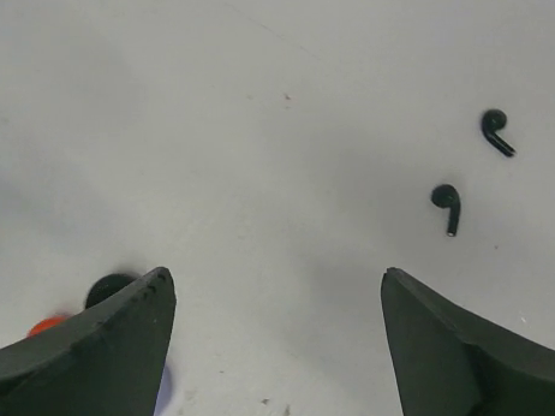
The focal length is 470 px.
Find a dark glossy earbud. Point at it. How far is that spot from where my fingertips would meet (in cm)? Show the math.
Where the fingertips would meet: pixel (278, 277), depth ≈ 14.9 cm
Dark glossy earbud: pixel (445, 195), depth ≈ 29.5 cm
Forward = object depth - fingertip depth = 29.5 - 14.9 = 14.6 cm
Right of the fingertips ≈ 10.4 cm
Down from the fingertips ≈ -3.5 cm
Total distance = √(forward² + right² + down²) = √(14.6² + 10.4² + (-3.5)²) = 18.3 cm
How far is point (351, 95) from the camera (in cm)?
32.0
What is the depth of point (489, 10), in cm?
30.7
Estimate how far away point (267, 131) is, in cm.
33.0
